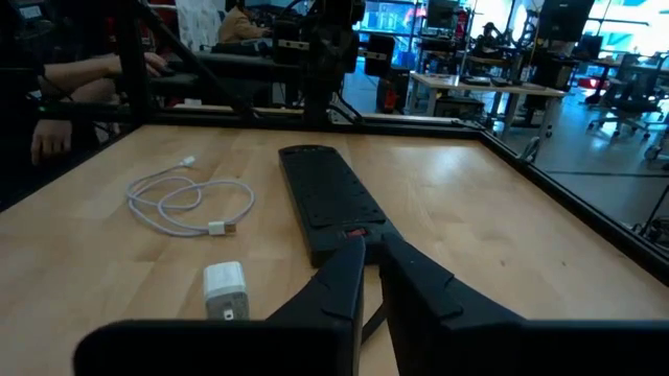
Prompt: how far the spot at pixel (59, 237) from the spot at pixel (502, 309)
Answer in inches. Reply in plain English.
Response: About 16.2 inches, straight-line.

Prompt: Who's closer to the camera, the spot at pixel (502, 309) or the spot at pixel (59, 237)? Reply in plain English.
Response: The spot at pixel (502, 309) is the nearer one.

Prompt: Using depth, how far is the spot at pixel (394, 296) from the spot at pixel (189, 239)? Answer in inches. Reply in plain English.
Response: About 12.6 inches, straight-line.

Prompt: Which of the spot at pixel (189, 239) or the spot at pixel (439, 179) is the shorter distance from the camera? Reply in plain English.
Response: The spot at pixel (189, 239), it seems.

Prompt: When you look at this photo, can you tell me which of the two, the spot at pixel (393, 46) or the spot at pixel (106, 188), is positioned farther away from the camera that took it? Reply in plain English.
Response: My answer is the spot at pixel (393, 46).

